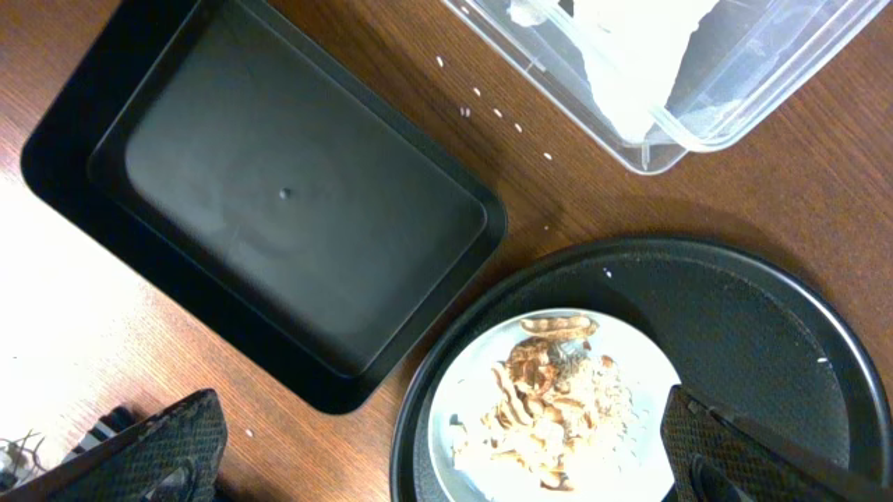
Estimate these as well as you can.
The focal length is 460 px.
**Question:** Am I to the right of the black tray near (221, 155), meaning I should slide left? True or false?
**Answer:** true

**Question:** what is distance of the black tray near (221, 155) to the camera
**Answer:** around 323 mm

